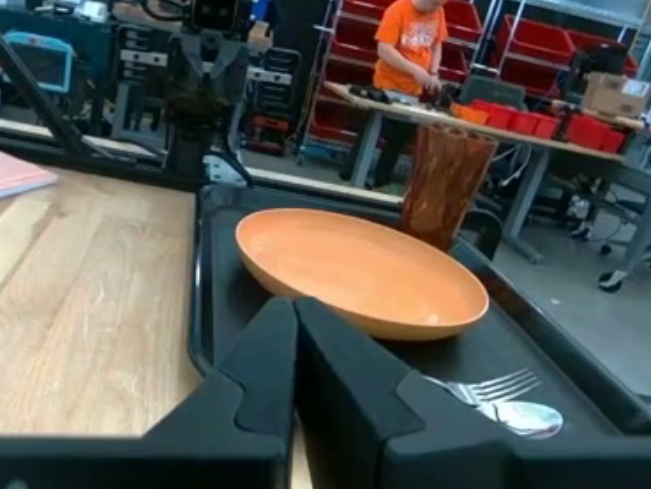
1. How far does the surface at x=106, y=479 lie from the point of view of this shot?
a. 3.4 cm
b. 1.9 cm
a. 3.4 cm
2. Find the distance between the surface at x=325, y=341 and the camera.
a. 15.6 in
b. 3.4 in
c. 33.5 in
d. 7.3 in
b. 3.4 in
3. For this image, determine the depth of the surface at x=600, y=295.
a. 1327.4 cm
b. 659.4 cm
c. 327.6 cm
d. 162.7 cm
c. 327.6 cm
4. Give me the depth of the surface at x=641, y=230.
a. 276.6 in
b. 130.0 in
b. 130.0 in
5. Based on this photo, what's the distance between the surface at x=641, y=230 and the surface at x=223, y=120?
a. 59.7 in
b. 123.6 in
b. 123.6 in
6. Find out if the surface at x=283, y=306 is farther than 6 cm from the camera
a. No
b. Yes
b. Yes
